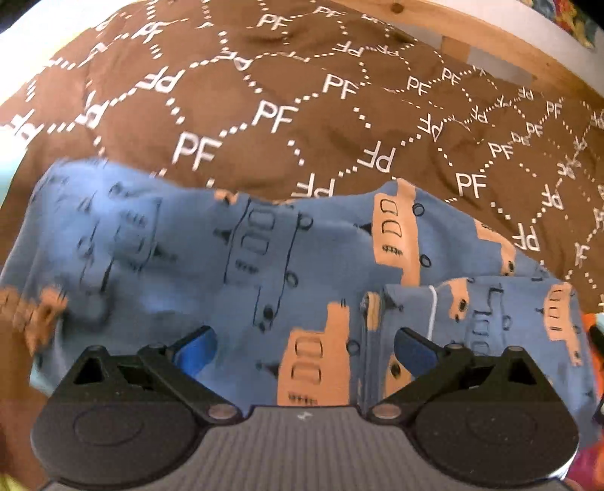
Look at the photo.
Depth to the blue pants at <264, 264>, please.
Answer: 17.2 centimeters
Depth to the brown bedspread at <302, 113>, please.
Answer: 21.0 centimeters
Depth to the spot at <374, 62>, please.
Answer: 26.6 centimeters
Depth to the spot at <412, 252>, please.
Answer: 19.1 centimeters
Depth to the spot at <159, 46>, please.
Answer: 16.8 centimeters
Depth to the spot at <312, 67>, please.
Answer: 21.8 centimeters
